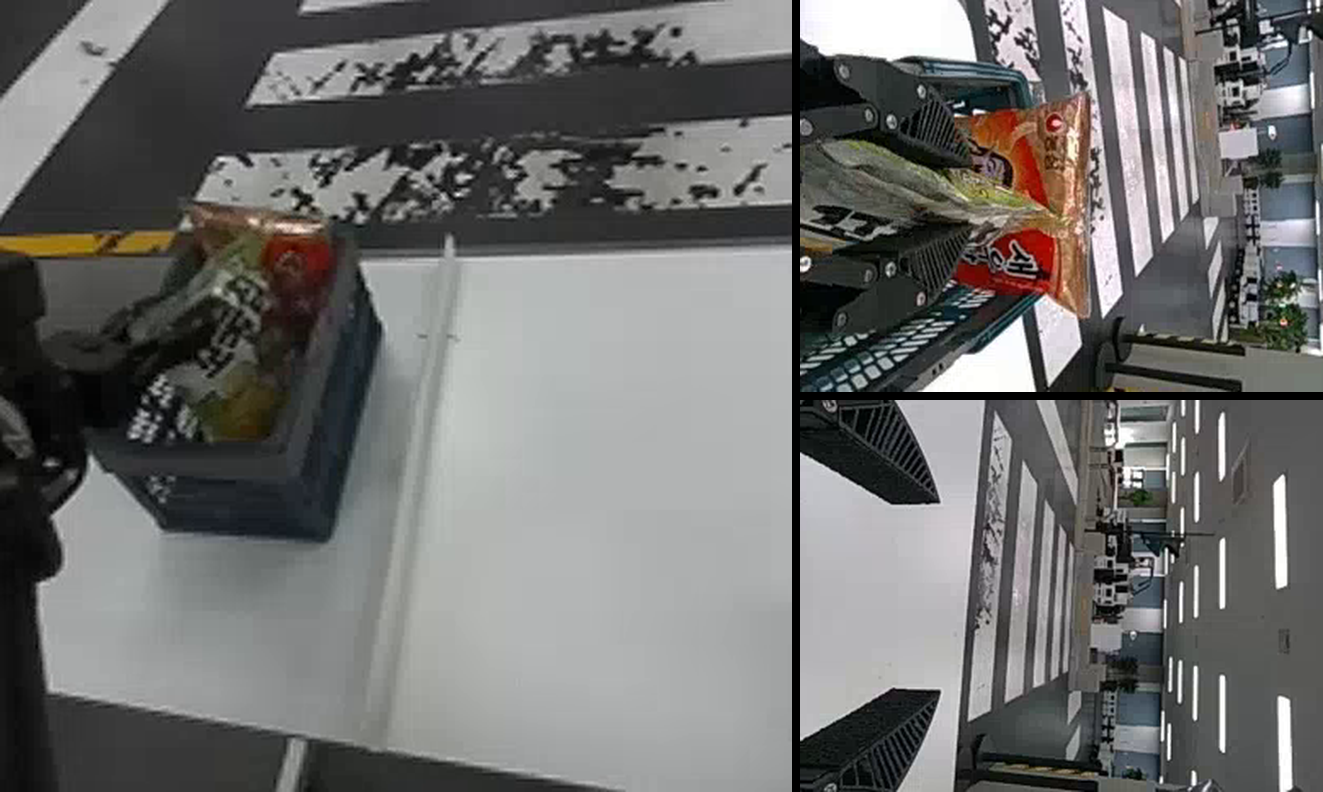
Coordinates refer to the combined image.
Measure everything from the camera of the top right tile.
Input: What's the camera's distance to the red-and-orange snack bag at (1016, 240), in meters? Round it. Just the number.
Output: 0.30
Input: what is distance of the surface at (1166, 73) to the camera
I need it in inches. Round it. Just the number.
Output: 176
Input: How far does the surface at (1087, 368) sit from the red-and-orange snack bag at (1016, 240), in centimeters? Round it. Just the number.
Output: 231
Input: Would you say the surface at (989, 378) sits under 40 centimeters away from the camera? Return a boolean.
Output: False
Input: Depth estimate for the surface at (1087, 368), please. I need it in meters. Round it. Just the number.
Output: 2.34
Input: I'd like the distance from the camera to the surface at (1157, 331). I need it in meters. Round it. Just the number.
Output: 3.67
